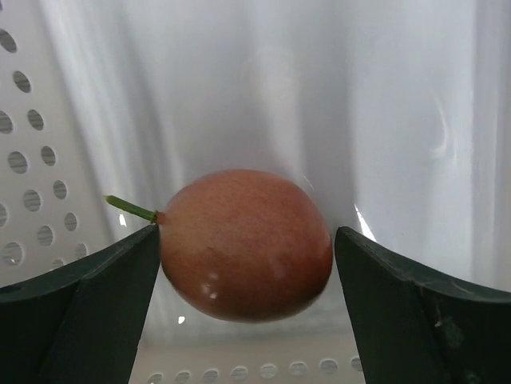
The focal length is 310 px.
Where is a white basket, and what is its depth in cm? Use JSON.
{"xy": [370, 100], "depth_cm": 13.1}
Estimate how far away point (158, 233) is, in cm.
14.2
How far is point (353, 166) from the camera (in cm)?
14.0
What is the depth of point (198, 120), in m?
0.141
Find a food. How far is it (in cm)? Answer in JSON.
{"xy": [245, 242], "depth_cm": 11.5}
